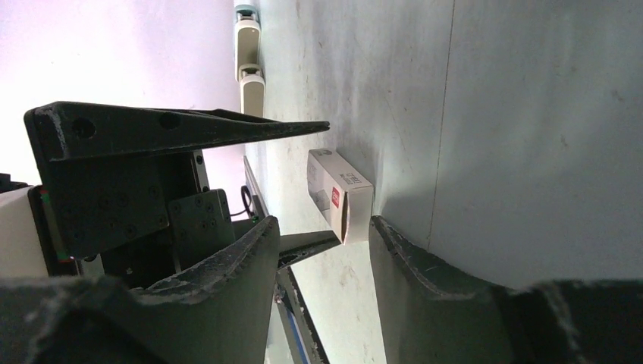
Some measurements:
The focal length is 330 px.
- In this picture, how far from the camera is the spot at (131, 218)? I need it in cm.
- 14.8 cm
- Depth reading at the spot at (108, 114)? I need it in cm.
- 12.9 cm
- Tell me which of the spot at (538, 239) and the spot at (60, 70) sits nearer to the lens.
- the spot at (538, 239)
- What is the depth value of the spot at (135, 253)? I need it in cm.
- 16.8 cm
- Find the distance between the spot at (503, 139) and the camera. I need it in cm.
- 8.2 cm
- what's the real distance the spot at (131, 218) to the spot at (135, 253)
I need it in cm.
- 3.0 cm
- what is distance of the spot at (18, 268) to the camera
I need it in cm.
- 11.8 cm
